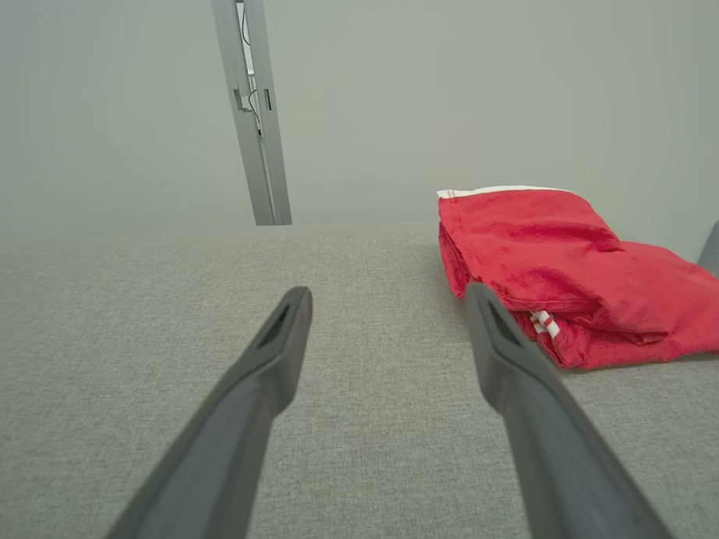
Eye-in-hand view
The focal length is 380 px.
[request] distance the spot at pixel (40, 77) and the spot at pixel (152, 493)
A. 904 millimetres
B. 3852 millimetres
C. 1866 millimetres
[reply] A
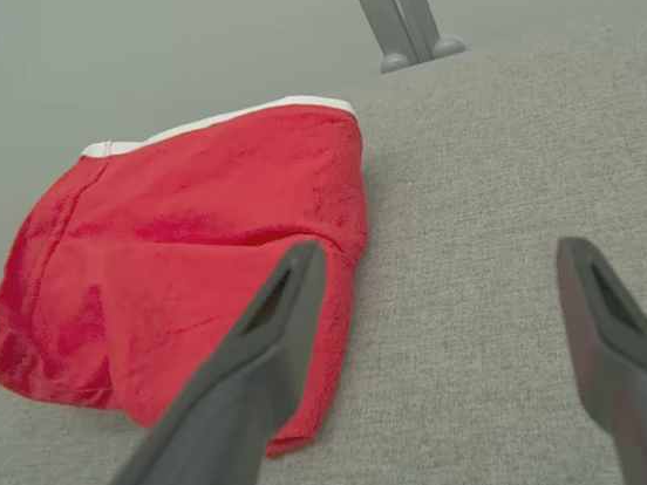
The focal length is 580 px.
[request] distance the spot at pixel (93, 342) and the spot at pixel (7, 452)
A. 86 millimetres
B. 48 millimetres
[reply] A
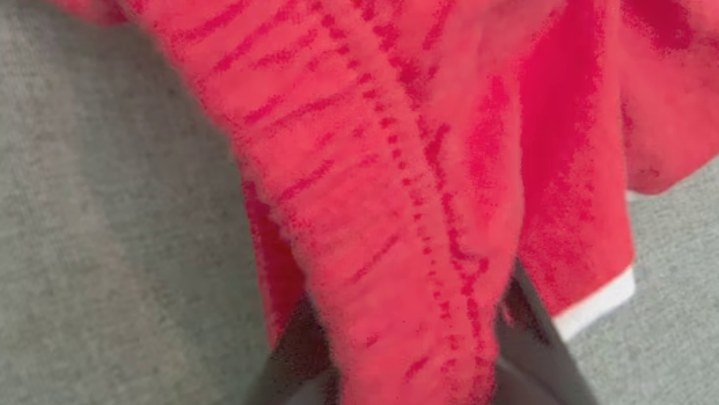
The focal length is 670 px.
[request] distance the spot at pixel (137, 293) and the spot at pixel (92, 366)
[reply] 12 millimetres
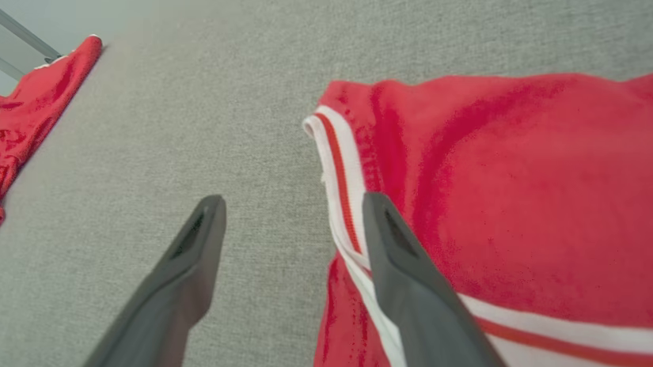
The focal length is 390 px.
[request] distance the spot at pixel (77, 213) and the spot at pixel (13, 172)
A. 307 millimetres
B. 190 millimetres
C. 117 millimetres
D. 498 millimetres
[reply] B
